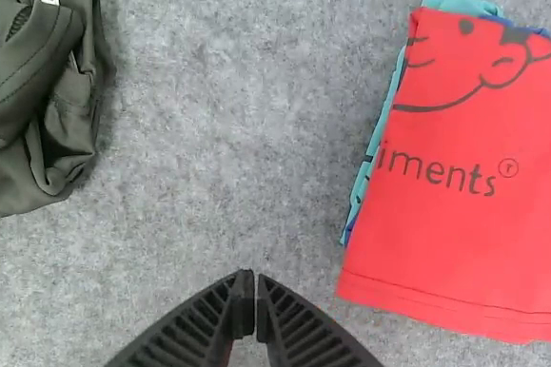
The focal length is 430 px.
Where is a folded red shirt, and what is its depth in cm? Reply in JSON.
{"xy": [464, 174], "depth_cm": 25.0}
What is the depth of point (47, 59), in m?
0.22
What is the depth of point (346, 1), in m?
0.28
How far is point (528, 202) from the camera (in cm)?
25.1
